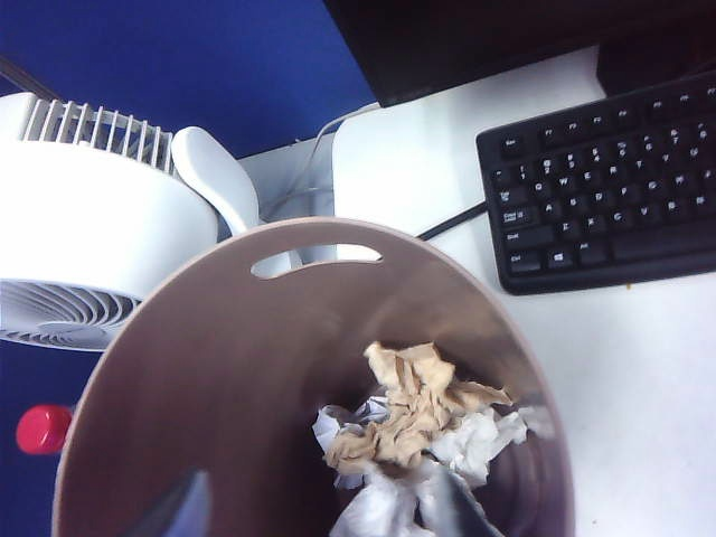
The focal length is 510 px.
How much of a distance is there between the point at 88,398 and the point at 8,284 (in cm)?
15.5

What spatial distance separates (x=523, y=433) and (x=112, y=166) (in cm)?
34.2

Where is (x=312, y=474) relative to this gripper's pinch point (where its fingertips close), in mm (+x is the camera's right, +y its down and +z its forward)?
(-31, 114, 282)

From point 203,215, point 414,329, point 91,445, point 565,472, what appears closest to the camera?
point 565,472

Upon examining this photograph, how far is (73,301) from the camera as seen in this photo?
34.2 cm

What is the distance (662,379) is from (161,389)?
0.334m

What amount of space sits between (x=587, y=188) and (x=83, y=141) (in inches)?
14.51

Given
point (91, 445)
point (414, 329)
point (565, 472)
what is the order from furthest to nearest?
point (414, 329) → point (91, 445) → point (565, 472)

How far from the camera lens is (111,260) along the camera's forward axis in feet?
1.081

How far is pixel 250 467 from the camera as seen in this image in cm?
32.4

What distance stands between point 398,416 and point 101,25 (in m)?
0.428

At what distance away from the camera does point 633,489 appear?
1.150 feet

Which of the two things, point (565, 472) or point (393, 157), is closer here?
point (565, 472)

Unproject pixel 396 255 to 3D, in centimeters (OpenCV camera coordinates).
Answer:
(1.3, -0.6, 21.9)

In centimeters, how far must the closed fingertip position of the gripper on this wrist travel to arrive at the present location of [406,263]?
13.7

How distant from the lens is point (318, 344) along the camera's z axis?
34.3cm

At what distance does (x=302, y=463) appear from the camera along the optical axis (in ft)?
1.212

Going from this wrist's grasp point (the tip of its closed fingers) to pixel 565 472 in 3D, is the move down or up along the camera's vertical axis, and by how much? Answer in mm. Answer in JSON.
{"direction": "down", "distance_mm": 25}

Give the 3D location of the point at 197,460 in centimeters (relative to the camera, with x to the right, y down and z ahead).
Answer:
(-9.5, 10.7, 28.5)

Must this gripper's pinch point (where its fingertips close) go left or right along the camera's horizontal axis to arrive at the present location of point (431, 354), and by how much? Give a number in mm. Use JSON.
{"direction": "right", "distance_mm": 55}

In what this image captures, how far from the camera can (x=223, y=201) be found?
1.332ft

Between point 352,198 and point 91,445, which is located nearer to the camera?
point 91,445

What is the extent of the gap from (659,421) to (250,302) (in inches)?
11.62

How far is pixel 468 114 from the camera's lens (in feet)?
1.602

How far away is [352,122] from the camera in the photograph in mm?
533

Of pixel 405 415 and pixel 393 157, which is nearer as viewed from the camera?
pixel 405 415

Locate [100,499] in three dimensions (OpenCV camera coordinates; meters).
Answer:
(-0.118, 0.102, 0.225)
